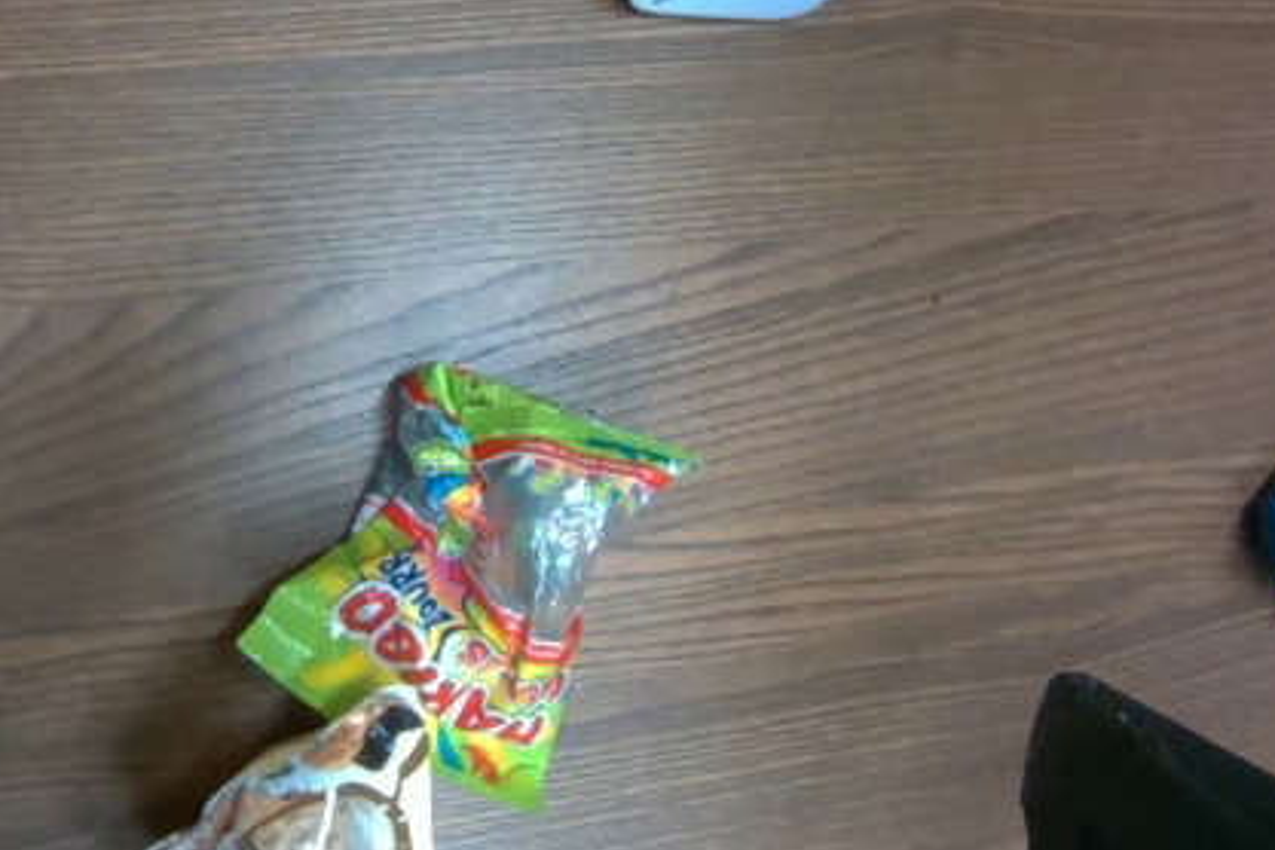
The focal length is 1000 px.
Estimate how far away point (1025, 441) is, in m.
0.464
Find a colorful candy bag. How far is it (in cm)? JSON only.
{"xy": [435, 606], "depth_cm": 36.7}
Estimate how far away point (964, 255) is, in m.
0.462
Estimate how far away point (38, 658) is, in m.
0.377
